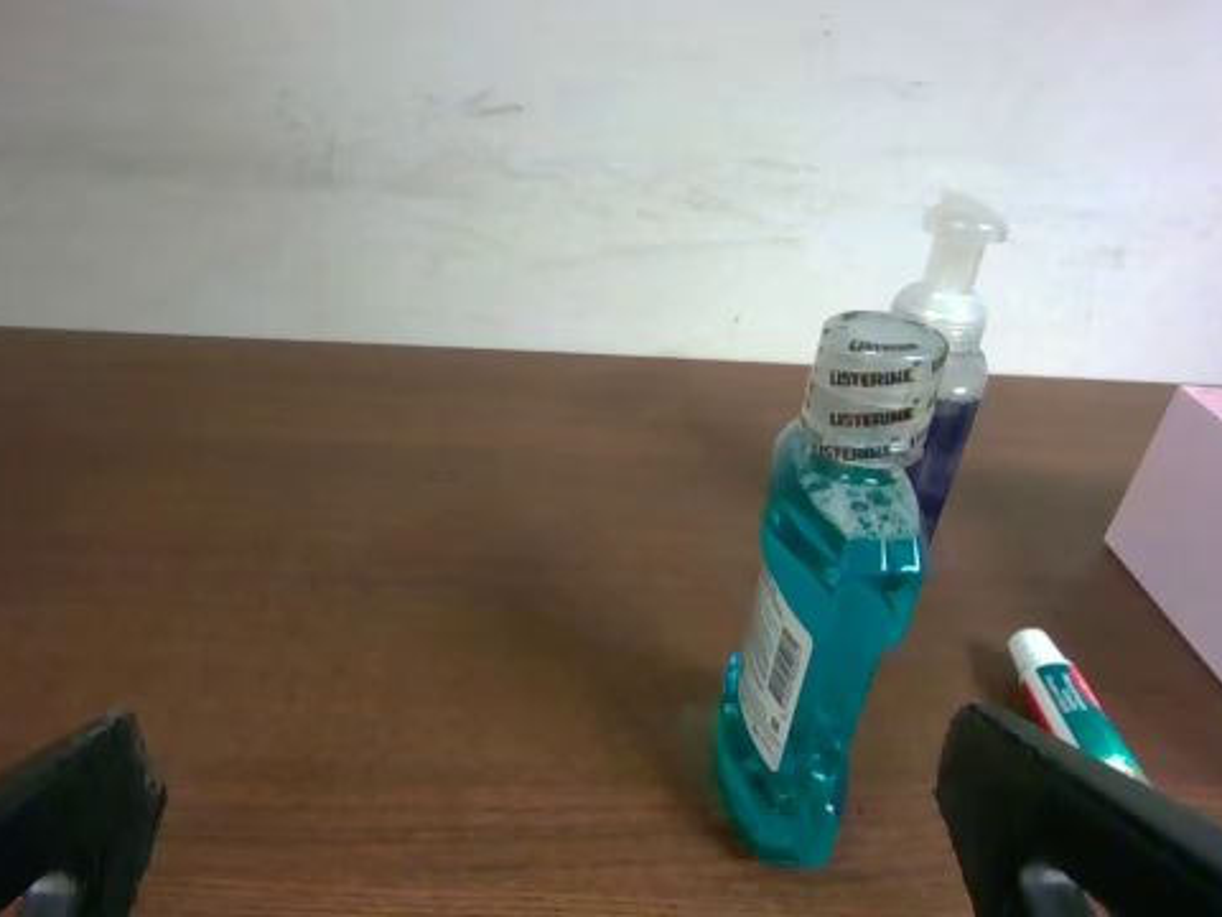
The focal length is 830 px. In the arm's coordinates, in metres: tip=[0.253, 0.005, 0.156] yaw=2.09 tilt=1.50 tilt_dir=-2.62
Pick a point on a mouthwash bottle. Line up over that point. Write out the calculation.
Mouthwash bottle: pixel (841, 533)
Where the gripper would land: below the image
Error right in the image ~ 0.073 m
Error up in the image ~ 0.102 m
Image right, in the arm's axes = (cos(yaw), sin(yaw)) = (cos(2.09), sin(2.09)) = (-0.496, 0.868)
Image up, in the arm's axes = (-sin(yaw), cos(yaw)) = (-0.868, -0.496)
Move = error right * image right + error up * image up = 0.073 * (-0.496, 0.868) + 0.102 * (-0.868, -0.496) = (-0.125, 0.013) m
New position = tip + move = (0.253, 0.005) + (-0.125, 0.013) = (0.128, 0.018) m
Distance to move = sqrt((-0.125)**2 + 0.013**2) = 0.126 m
Lined up already (within 0.02 m)? 0.126 >= 0.02, so no
